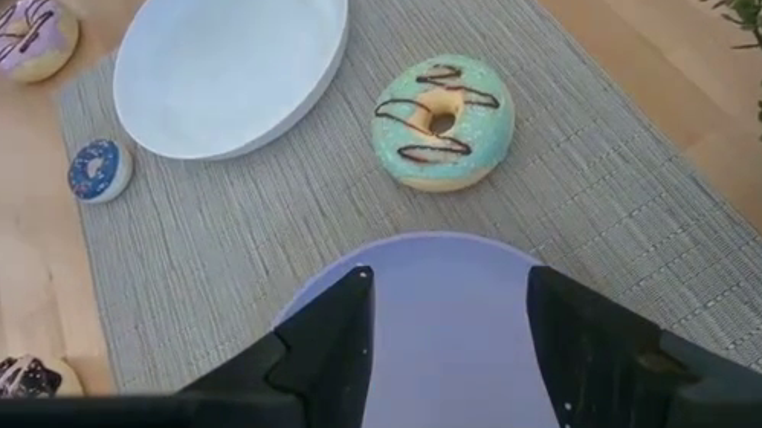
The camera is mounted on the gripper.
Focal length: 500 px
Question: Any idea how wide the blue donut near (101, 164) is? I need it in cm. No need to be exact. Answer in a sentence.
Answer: For the blue donut near (101, 164), the width is 5 cm.

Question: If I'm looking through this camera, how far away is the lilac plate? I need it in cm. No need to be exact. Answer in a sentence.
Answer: The lilac plate appears at a camera distance of 25 cm.

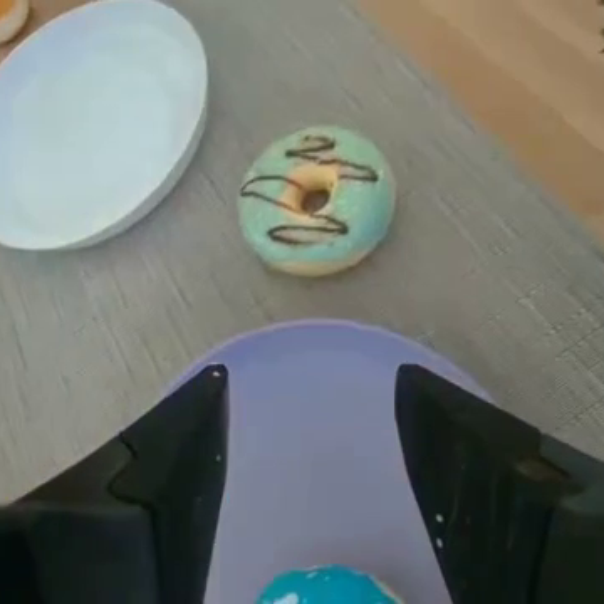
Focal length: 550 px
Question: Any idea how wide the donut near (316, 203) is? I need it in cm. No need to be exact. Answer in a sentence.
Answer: For the donut near (316, 203), the width is 8 cm.

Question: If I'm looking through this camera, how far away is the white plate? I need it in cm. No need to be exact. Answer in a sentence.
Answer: The white plate appears at a camera distance of 39 cm.

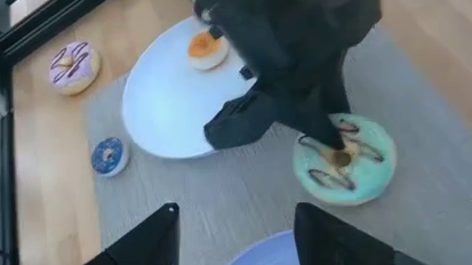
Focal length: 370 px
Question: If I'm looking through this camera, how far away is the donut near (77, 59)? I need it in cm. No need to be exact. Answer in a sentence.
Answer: The donut near (77, 59) appears at a camera distance of 53 cm.

